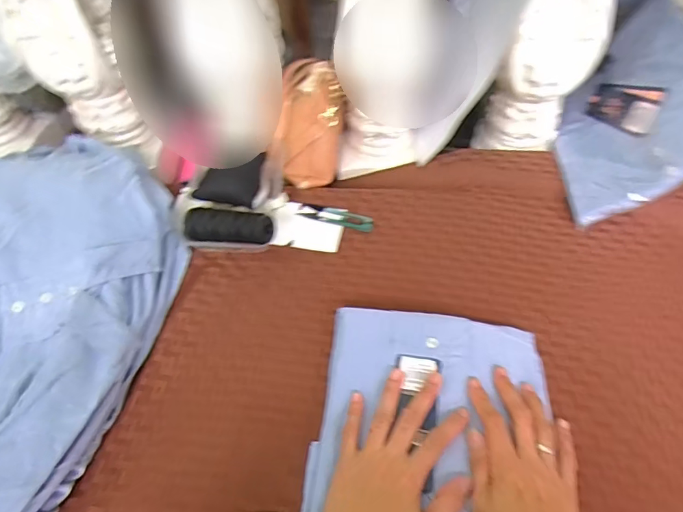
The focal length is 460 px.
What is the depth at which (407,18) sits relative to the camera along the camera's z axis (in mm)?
553

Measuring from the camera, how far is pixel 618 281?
0.526 meters

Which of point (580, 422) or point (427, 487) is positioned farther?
point (580, 422)

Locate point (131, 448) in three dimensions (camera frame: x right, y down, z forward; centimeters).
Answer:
(-20.1, 18.5, 44.4)

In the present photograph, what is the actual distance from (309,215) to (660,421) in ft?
1.477

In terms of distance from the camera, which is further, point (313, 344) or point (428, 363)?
point (313, 344)

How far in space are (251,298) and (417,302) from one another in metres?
0.196

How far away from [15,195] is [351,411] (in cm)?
44.5

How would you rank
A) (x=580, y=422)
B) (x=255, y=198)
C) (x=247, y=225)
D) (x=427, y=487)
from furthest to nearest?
1. (x=255, y=198)
2. (x=247, y=225)
3. (x=580, y=422)
4. (x=427, y=487)

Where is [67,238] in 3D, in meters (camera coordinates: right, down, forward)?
(-0.297, -0.019, 0.506)

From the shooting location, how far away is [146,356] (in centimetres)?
49.1

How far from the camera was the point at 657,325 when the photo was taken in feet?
1.618

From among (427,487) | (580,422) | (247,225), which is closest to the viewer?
(427,487)

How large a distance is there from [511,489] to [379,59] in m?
0.513

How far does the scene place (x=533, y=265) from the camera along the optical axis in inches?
21.55

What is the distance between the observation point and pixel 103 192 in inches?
21.48

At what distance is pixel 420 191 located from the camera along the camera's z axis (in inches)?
24.66

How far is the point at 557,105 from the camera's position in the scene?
2.026 ft

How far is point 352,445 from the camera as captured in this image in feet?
1.377

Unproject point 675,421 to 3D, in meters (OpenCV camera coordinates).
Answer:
(0.326, 0.162, 0.436)

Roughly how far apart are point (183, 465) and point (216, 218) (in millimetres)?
271

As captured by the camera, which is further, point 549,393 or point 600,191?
point 600,191

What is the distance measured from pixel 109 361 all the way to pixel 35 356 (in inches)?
3.18
